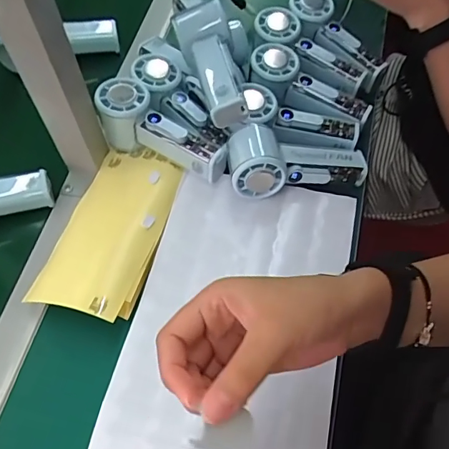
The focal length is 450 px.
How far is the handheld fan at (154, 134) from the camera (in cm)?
50.6
